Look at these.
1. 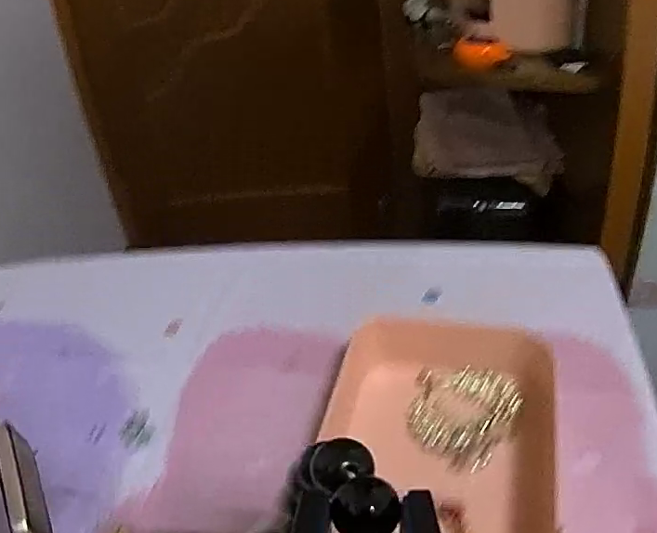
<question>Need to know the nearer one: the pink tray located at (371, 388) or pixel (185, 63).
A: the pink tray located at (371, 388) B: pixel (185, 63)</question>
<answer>A</answer>
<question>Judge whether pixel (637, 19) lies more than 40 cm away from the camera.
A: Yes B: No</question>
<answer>A</answer>
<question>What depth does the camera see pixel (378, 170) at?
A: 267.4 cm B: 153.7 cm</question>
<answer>B</answer>
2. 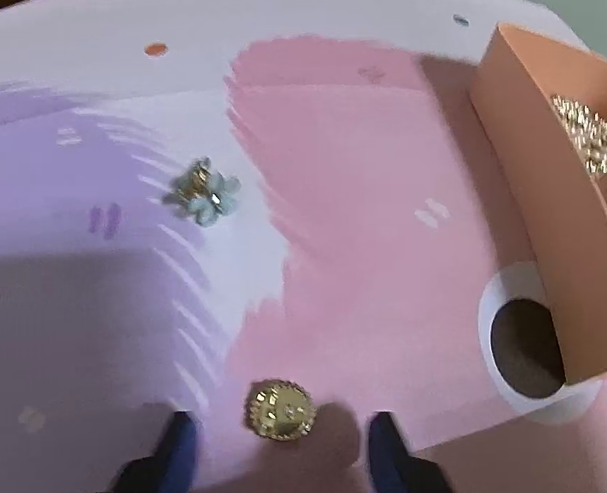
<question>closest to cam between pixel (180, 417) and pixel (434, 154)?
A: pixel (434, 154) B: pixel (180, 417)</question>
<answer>B</answer>
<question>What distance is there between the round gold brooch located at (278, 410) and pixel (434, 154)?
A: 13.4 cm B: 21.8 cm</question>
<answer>A</answer>
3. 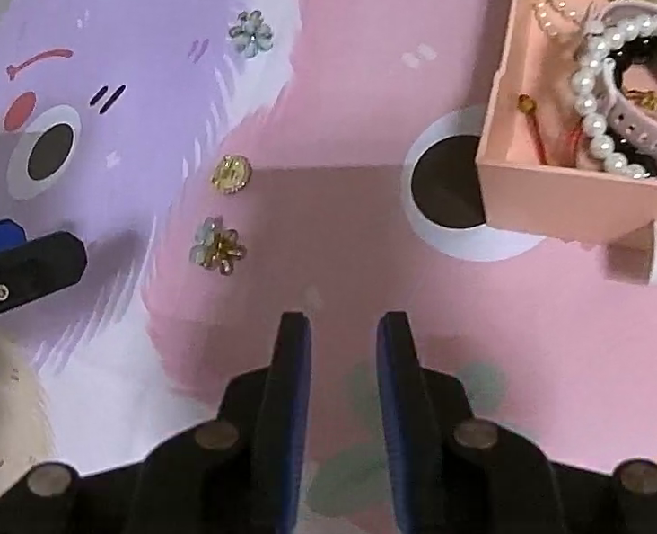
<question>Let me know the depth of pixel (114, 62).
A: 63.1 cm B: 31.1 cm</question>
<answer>B</answer>
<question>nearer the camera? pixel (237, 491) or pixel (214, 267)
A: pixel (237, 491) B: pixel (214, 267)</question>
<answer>A</answer>
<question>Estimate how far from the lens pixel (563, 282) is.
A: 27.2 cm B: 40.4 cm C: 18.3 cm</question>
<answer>C</answer>
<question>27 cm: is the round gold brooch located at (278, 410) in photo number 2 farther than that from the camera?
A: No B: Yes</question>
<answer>A</answer>
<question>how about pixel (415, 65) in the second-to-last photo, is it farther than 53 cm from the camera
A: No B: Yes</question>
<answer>A</answer>
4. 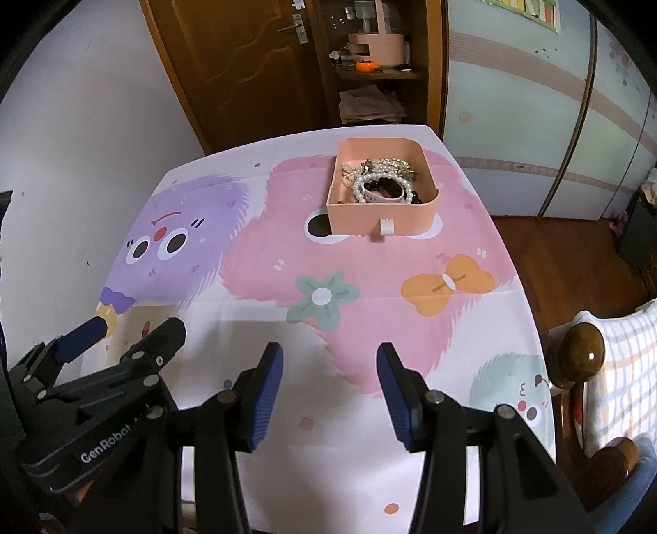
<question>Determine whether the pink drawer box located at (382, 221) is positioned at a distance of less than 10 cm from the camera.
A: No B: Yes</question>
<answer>A</answer>
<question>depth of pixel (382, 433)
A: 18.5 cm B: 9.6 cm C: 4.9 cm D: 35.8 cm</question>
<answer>A</answer>
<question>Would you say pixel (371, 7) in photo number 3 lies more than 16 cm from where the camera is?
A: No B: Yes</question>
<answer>B</answer>
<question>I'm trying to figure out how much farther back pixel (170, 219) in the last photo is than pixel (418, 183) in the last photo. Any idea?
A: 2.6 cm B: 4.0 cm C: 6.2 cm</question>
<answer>C</answer>
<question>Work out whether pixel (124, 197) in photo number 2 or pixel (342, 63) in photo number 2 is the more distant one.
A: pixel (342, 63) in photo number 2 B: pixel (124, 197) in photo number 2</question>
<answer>A</answer>
